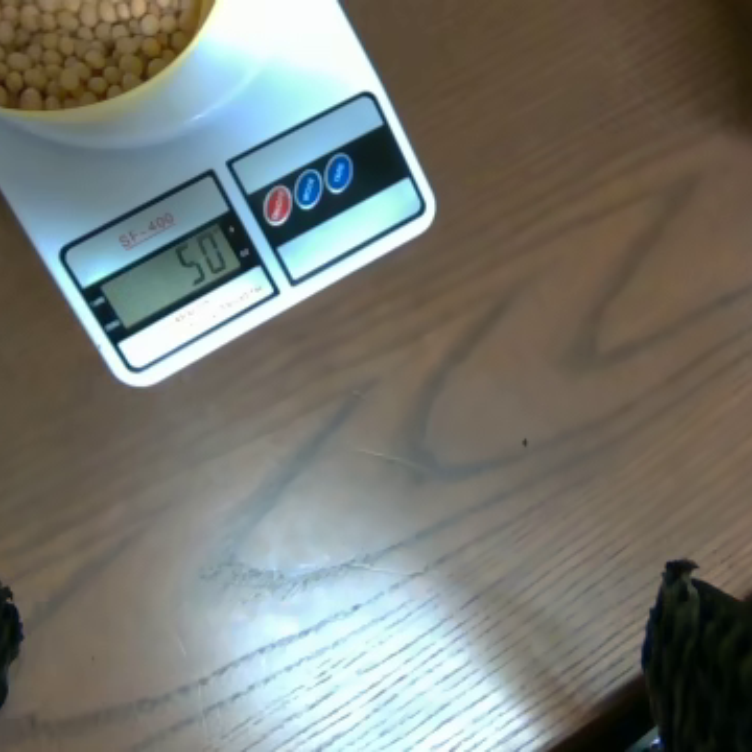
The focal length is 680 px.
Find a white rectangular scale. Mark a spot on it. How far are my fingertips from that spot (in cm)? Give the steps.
Where the fingertips would meet: at (331, 616), depth ≈ 9.5 cm
White rectangular scale: at (280, 113), depth ≈ 27.0 cm
Forward = object depth - fingertip depth = 27.0 - 9.5 = 17.5 cm
Right of the fingertips ≈ -2.2 cm
Down from the fingertips ≈ -13.9 cm
Total distance = sqrt(forward^2 + right^2 + down^2) = sqrt(17.5^2 + (-2.2)^2 + (-13.9)^2) = 22.5 cm
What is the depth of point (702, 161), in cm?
33.4
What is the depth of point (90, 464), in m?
0.281
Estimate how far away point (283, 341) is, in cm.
29.5
